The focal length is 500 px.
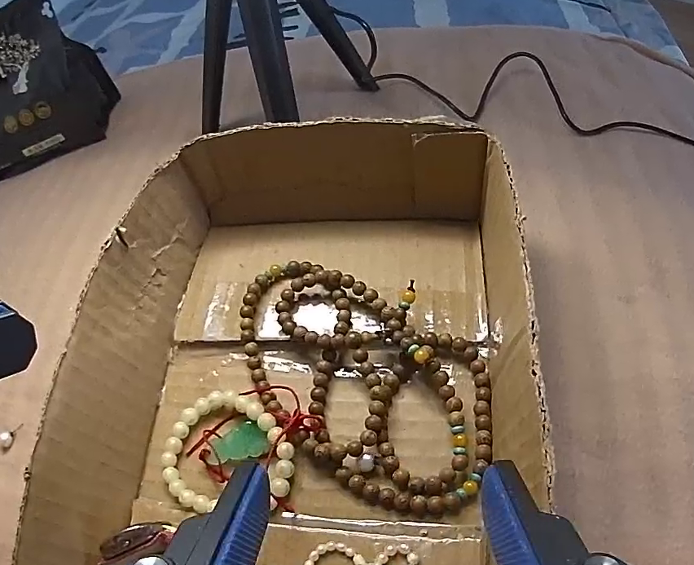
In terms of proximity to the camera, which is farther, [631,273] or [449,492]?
[631,273]

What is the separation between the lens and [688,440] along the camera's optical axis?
0.587 feet

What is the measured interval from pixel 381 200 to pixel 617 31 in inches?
14.35

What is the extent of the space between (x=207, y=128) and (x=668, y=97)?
0.36 meters

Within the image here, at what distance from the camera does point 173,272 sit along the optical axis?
0.832ft

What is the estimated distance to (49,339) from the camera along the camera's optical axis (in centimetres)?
27.0

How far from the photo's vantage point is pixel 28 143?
1.235ft

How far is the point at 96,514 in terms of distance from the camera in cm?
17.4

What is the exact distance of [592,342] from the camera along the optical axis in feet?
0.71

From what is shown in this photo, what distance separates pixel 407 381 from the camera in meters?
0.21

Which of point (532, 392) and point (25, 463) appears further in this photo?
point (25, 463)

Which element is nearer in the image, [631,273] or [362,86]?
[631,273]

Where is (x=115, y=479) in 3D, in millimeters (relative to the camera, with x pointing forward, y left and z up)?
(190, 103, -83)

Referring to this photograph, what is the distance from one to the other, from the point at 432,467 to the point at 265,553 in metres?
0.08

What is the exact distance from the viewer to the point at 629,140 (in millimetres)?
295

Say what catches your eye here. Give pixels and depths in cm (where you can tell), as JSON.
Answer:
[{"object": "small pearl earring", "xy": [8, 439], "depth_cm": 23.3}, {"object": "open cardboard box", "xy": [509, 258], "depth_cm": 19.1}, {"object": "brown wooden bead necklace", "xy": [379, 389]}]

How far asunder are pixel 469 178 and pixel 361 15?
334 millimetres

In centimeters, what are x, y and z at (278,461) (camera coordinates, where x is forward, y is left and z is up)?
(19.8, 2.9, -7.4)
